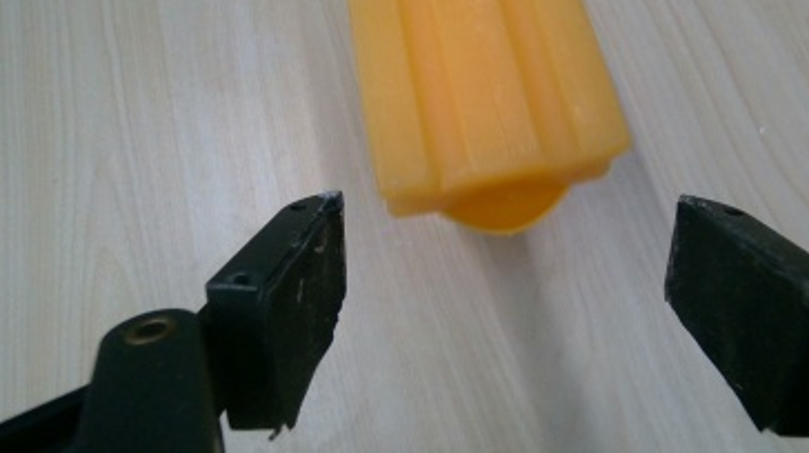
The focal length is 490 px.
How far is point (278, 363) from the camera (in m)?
0.069
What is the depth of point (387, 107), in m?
0.136
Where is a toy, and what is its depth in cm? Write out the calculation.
Location: (478, 63)
Edges: (361, 86), (601, 49)
Span in the image = sqrt((601 - 361)**2 + (86 - 49)**2) = 243 px
Real span ~ 7.1 cm
Distance from the camera = focal length * real span / span in the image = 490 * 7.1 / 243 = 14.3 cm
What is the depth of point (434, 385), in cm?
19.3
